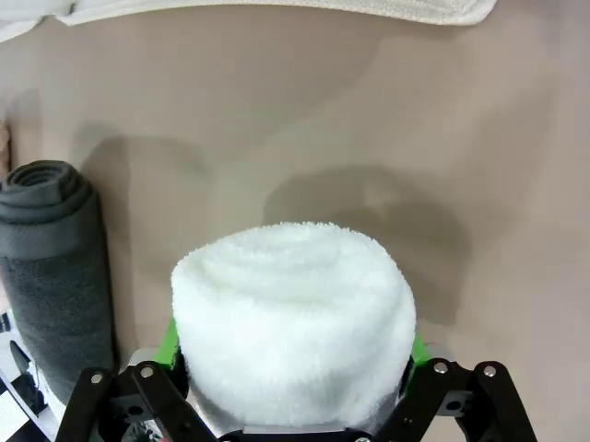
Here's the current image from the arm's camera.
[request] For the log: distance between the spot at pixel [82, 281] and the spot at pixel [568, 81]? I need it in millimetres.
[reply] 273 millimetres
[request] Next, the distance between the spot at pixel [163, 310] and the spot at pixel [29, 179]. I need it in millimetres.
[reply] 127 millimetres
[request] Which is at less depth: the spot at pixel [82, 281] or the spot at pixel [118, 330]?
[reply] the spot at pixel [82, 281]
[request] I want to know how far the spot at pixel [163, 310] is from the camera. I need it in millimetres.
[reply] 206 millimetres
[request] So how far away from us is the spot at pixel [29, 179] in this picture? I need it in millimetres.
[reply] 164 millimetres
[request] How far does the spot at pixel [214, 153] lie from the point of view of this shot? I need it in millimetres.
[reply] 156 millimetres
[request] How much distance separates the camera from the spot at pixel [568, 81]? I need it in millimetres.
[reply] 89 millimetres
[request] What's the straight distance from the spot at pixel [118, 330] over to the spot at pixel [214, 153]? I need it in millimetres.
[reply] 179 millimetres
